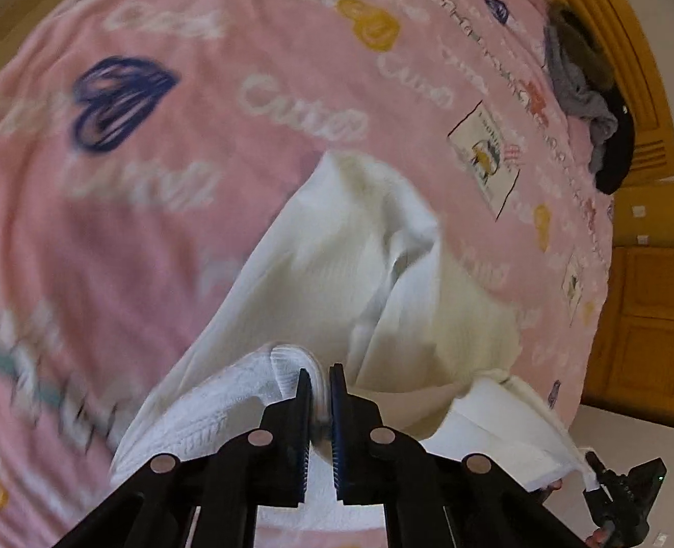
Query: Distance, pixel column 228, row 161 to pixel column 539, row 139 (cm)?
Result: about 78.9 centimetres
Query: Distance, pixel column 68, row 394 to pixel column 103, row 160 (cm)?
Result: about 20.9 centimetres
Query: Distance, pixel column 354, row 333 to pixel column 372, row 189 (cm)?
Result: about 15.3 centimetres
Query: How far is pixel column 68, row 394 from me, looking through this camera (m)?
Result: about 0.182 metres
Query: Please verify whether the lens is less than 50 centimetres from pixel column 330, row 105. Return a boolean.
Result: true
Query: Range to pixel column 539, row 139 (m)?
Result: about 0.646 metres
